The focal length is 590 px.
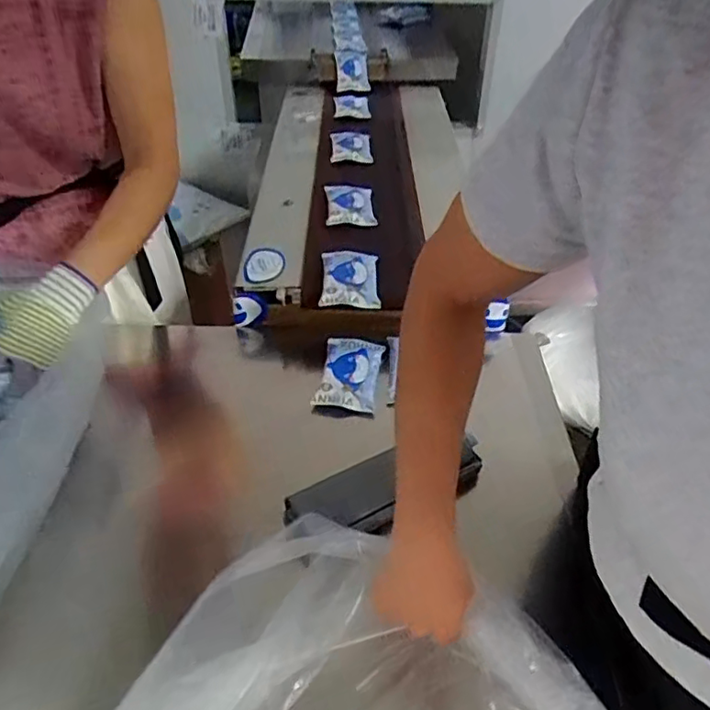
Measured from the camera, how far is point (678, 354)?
9.46 inches

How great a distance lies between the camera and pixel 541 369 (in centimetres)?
96.2

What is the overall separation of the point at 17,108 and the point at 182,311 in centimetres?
49.0

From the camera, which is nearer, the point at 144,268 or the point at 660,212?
the point at 660,212

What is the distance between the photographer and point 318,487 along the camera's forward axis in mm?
676

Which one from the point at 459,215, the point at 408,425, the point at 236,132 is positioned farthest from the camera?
the point at 236,132

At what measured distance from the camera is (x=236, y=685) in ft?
1.624

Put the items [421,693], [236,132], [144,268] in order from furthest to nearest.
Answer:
1. [236,132]
2. [144,268]
3. [421,693]

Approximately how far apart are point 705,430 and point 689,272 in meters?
0.062

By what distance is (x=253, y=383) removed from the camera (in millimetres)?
1015

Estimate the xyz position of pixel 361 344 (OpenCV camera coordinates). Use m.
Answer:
(0.011, -0.016, 0.908)

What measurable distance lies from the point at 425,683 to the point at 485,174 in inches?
17.74

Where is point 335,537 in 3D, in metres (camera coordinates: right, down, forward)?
(-0.018, 0.166, 0.540)

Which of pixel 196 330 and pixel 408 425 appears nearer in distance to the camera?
pixel 408 425

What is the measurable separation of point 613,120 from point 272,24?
7.562 feet

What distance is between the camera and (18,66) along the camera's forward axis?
67.0 centimetres

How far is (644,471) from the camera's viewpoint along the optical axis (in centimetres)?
26.9

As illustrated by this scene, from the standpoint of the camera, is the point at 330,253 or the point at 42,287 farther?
the point at 330,253

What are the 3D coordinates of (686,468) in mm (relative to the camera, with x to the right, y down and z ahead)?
(136, 46, 242)

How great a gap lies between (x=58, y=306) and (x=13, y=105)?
0.814 feet

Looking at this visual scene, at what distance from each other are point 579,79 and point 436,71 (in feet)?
5.487

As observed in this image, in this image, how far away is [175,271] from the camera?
1.061 metres

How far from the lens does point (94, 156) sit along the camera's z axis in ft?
2.595
